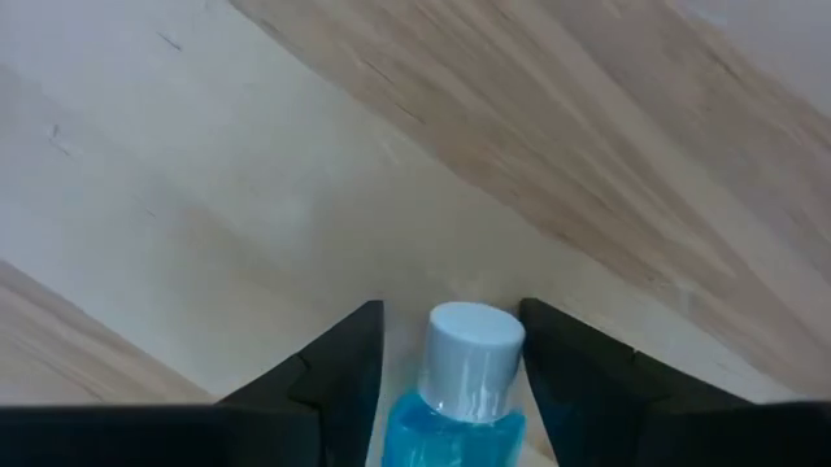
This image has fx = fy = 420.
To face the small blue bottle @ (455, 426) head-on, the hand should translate 0.1 in left and 0.8 in down.
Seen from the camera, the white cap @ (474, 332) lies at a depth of 3.8 in.
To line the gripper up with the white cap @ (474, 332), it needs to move 0.1 in right.
